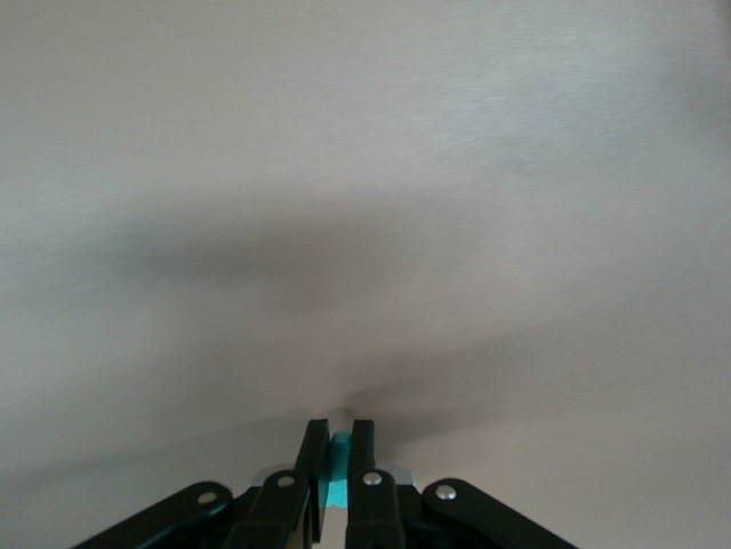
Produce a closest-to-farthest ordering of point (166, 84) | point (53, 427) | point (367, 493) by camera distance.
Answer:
point (367, 493), point (166, 84), point (53, 427)

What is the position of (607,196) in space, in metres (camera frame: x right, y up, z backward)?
(0.086, 0.030, -0.159)

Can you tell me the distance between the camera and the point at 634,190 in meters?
0.16

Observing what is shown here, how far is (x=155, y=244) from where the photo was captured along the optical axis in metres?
0.16

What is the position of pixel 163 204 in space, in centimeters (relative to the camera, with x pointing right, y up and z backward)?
(-7.1, 2.6, -15.3)

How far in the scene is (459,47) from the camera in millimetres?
147

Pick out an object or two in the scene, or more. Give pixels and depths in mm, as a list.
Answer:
- teal letter (339, 458): 149 mm

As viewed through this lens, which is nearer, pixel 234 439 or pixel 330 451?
pixel 330 451

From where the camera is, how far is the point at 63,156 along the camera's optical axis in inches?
5.84

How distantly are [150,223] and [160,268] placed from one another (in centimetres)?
1.6

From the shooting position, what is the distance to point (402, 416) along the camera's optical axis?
173 mm

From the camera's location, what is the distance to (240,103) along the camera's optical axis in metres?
0.15

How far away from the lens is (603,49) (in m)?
0.15

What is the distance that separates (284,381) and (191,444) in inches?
1.79

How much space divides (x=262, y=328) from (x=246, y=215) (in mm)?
42

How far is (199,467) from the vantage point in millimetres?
174

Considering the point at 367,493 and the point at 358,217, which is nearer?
the point at 367,493

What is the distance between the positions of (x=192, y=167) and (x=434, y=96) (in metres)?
0.09
